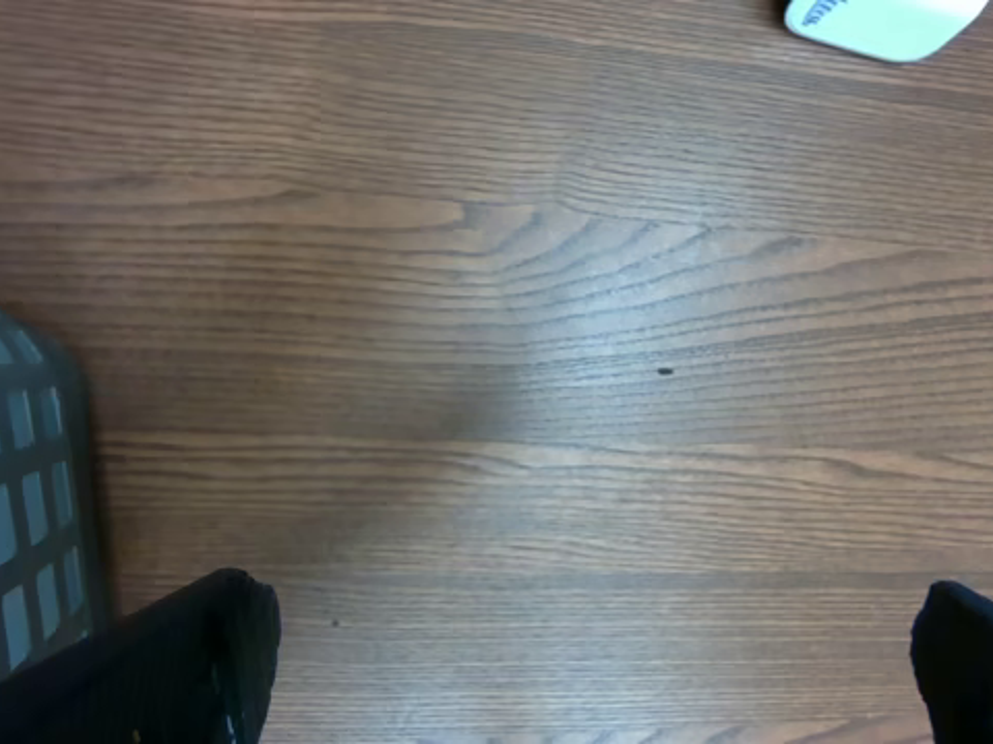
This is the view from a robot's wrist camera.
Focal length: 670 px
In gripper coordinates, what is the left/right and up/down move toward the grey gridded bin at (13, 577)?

Left by 20.0 centimetres / down by 9.3 centimetres.

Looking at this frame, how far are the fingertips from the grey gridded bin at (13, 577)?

24.4 centimetres.

